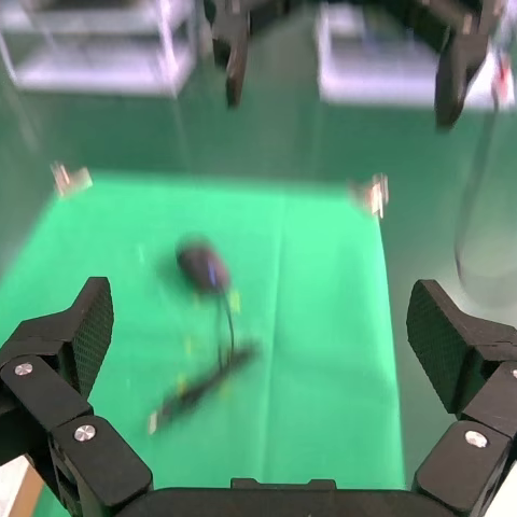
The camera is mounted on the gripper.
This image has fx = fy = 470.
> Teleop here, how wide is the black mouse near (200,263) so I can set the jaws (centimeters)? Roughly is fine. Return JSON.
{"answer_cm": 6}
